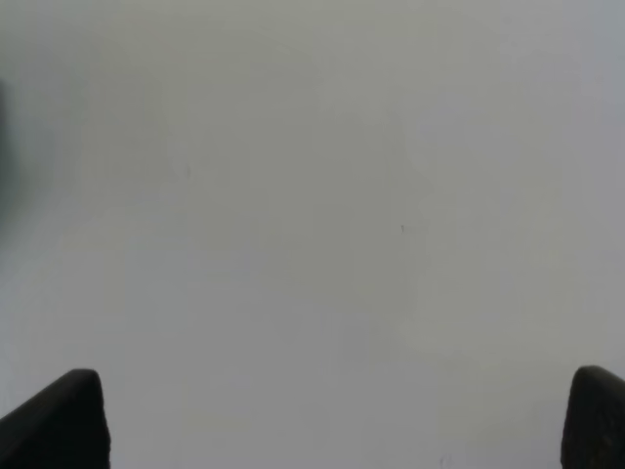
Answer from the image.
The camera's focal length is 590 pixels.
**From pixel (526,270), how far is the bare white bench at (312,216)? In centimeters, please.**
8.0 cm

**Distance of pixel (305,125) from the lens? In centimeters, please.**
22.9 cm

**From the camera, how far is the bare white bench at (312,216)? In centimeters, please.**
22.5 cm

**Taking 40 cm as the threshold, is pixel (589,113) beyond it from the camera? Return a boolean.**
false

**What is the depth value of pixel (496,126)? In centimeters, please.**
21.9 cm

**Calculate the distance from pixel (496,126) to pixel (344,191). In centimeters, please.**
6.1 cm

